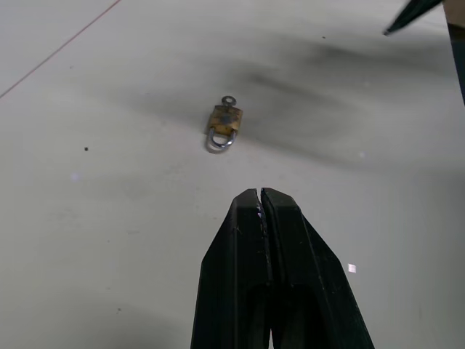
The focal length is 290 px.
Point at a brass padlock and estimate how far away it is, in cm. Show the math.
Location: (225, 120)
Edges: (211, 117), (239, 127)
Apparent size = √((239 - 211)² + (127 - 117)²) = 30 px
True size ≈ 2.3 cm
Depth = focal length × true size / apparent size = 290 × 2.3 / 30 = 22.2 cm
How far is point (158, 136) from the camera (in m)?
0.21
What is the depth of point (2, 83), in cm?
23.9
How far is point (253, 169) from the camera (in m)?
0.20
